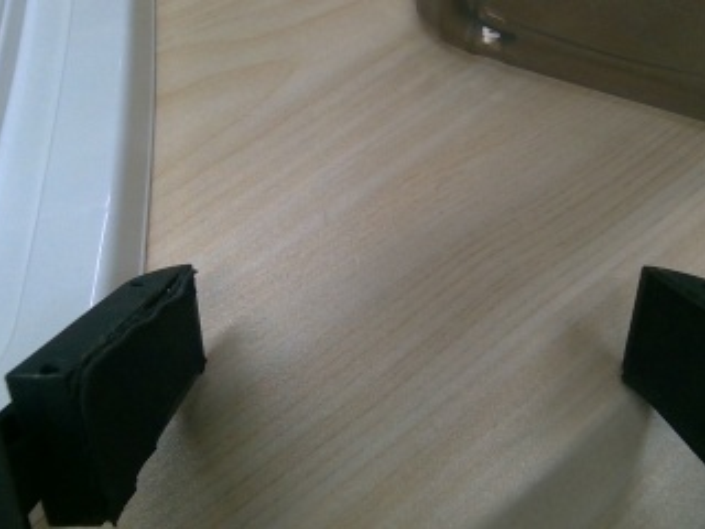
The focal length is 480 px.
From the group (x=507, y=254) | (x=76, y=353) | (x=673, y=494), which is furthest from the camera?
(x=507, y=254)

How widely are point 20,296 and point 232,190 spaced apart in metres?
0.052

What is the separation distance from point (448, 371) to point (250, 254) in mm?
52

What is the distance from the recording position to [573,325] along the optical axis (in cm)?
10.1

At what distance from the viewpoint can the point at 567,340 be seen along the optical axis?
0.326 ft

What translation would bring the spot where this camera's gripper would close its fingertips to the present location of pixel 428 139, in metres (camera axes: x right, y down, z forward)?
(0.006, -0.040, 0.012)

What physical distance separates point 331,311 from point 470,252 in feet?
0.114

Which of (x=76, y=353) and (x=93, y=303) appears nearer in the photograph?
(x=76, y=353)

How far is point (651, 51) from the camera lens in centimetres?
13.6

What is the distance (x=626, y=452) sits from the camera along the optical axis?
3.51 inches

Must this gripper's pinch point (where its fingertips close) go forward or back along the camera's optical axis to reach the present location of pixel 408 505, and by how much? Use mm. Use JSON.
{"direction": "back", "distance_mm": 26}

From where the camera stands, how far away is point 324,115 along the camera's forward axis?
0.130 metres

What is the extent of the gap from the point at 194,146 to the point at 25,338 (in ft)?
0.194

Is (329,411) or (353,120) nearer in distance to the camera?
(329,411)

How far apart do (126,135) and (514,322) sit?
0.357 ft

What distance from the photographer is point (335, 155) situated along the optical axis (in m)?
0.124

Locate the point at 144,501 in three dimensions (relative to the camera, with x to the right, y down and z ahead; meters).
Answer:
(-0.038, 0.044, 0.089)

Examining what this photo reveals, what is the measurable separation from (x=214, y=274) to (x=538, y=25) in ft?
0.392

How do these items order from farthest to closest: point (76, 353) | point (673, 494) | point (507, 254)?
point (507, 254), point (673, 494), point (76, 353)

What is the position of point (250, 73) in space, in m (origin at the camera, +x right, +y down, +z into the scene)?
(-0.029, -0.055, 0.138)

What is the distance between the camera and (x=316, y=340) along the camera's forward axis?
10.2cm

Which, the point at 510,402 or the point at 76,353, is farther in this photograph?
the point at 510,402

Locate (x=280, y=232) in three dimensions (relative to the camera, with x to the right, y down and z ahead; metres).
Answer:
(-0.017, -0.008, 0.114)

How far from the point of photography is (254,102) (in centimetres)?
13.3

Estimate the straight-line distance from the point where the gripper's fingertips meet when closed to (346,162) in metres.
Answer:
0.038

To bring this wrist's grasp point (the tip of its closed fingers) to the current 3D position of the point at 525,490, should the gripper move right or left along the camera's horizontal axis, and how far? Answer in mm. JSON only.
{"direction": "right", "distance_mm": 18}

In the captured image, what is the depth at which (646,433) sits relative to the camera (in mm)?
90
